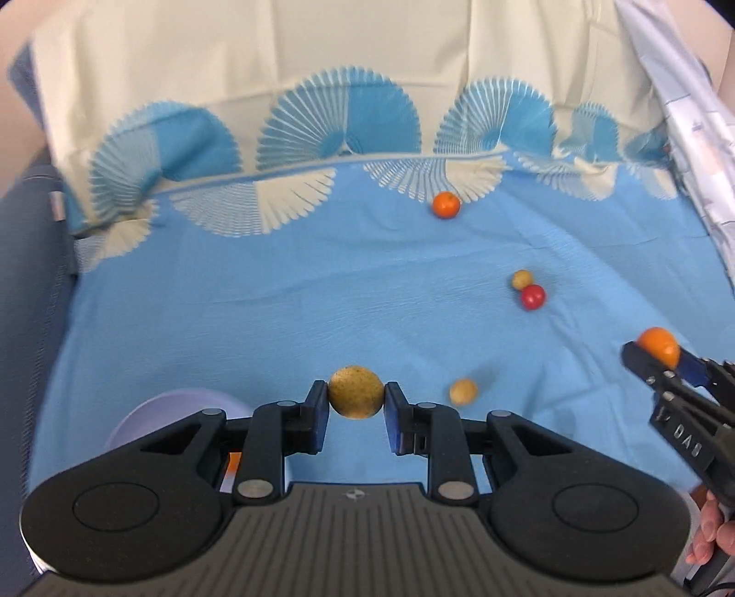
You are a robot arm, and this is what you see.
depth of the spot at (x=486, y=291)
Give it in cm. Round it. 38
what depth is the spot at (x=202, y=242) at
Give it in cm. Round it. 42
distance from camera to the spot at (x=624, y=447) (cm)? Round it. 26
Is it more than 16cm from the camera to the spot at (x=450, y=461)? no
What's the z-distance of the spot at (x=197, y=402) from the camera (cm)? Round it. 29
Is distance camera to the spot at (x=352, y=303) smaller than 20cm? no
